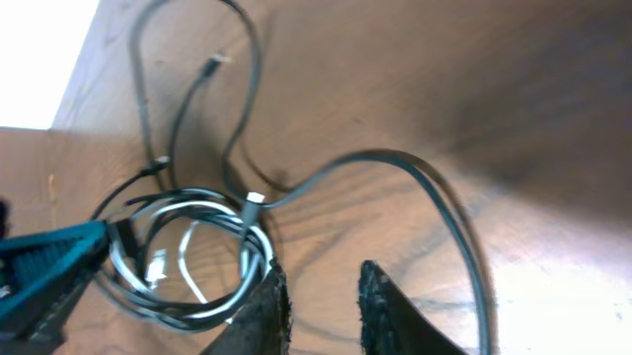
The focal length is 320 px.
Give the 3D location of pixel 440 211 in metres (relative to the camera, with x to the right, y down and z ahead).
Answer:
(0.068, 0.019, 0.171)

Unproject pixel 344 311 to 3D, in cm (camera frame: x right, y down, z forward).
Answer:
(2.1, 9.0, 21.4)

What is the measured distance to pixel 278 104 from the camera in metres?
0.253

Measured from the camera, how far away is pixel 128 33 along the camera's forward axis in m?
0.469

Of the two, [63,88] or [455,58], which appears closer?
[455,58]

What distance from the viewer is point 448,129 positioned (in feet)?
0.549

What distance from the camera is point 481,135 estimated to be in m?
0.157

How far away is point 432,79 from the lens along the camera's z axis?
0.565 ft

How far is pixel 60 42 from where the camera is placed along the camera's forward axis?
640 mm

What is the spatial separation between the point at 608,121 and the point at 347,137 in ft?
0.417

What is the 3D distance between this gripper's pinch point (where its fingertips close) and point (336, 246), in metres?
0.124

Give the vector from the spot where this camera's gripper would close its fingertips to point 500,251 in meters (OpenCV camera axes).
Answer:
(0.090, 0.001, 0.057)

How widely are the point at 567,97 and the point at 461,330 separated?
121mm

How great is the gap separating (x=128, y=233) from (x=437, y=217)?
223 millimetres

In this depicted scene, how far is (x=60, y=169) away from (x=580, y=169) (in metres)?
0.978

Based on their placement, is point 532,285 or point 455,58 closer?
point 532,285

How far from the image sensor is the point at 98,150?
57.1cm

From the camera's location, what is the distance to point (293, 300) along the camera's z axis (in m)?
0.245

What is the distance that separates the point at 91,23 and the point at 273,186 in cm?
59.6

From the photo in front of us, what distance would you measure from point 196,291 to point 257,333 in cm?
31.7

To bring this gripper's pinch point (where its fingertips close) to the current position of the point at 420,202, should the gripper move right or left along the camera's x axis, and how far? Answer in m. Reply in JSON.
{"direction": "right", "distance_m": 0.060}

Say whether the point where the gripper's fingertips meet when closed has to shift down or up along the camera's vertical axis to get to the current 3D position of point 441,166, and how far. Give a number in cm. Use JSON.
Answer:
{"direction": "up", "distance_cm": 4.0}

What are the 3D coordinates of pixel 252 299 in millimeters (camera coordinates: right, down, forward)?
(-15, 30, 77)

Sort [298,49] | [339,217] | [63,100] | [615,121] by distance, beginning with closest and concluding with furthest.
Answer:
[615,121] → [339,217] → [298,49] → [63,100]

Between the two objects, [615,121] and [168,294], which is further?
[168,294]

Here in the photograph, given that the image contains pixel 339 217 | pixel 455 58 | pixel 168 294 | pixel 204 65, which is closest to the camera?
pixel 455 58

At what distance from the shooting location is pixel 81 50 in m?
0.650
